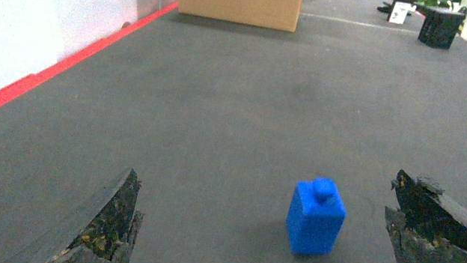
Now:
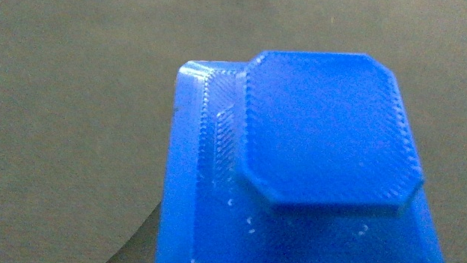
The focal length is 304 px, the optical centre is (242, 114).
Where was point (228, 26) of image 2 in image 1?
[290, 108]
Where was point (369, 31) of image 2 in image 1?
[384, 121]
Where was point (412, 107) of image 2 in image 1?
[409, 170]
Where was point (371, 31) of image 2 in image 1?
[386, 122]
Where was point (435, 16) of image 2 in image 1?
[434, 116]
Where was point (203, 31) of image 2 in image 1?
[274, 109]
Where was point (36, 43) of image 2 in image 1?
[176, 105]
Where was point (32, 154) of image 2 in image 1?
[189, 163]
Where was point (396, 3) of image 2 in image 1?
[406, 105]
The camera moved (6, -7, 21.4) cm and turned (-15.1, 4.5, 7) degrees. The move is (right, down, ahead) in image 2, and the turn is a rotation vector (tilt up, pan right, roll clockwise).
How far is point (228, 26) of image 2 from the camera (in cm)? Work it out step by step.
Same point in image 1: (290, 108)
Lens distortion: small
With the camera's turn undone = (290, 108) rotated by (15.1, -4.5, -7) degrees = (261, 21)
Parallax in x = 261 − 228 = 33 px
Pixels from centre = 261 − 242 = 19 px
Depth = (focal length × move right − pixels from centre × move ahead) ÷ parallax = (304 × 6 − 19 × 21.4) ÷ 33 = (1824 − 406.6) ÷ 33 = 1417.4 ÷ 33 = 43.0 cm
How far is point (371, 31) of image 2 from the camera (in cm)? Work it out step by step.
Same point in image 1: (386, 122)
Lens distortion: small
With the camera's turn undone = (386, 122) rotated by (15.1, -4.5, -7) degrees = (357, 25)
Parallax in x = 357 − 371 = -14 px
Pixels from centre = 357 − 242 = 115 px
Depth = (focal length × move right − pixels from centre × move ahead) ÷ parallax = (304 × 6 − 115 × 21.4) ÷ (-14) = (1824 − 2461) ÷ (-14) = -637 ÷ (-14) = 45.5 cm
